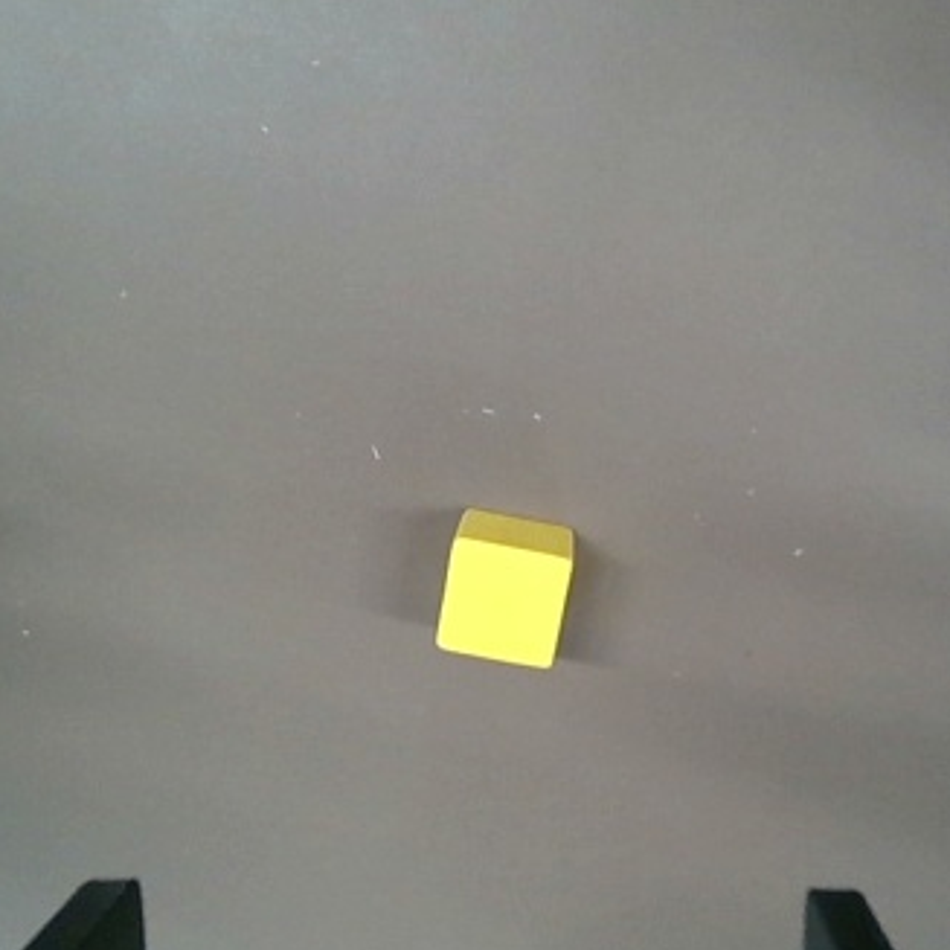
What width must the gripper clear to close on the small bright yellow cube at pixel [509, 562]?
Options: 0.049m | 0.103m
0.049m

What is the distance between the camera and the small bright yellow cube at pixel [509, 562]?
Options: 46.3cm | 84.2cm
46.3cm

